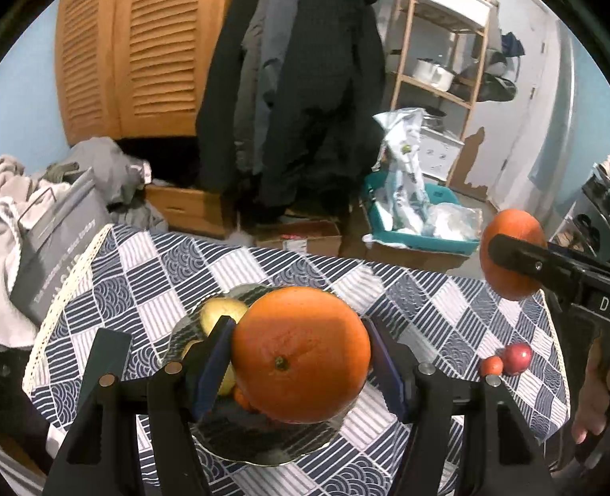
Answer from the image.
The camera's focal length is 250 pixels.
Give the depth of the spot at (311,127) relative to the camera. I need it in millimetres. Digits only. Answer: 504
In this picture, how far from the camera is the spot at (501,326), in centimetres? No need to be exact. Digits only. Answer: 39
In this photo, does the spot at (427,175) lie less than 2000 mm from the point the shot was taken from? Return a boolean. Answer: true
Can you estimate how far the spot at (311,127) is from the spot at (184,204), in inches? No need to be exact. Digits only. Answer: 22
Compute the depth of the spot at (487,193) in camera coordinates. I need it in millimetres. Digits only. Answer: 1608
